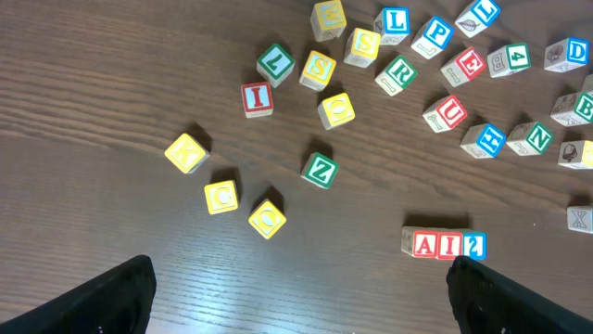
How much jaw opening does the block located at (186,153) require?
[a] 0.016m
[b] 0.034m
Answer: [b] 0.034m
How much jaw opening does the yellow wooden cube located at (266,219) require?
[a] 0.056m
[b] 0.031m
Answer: [b] 0.031m
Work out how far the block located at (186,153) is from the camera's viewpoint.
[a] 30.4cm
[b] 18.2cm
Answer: [a] 30.4cm
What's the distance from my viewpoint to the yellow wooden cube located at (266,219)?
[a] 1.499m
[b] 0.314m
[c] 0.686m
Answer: [b] 0.314m
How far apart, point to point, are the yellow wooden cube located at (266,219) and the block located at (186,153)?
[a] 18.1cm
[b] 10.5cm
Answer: [b] 10.5cm
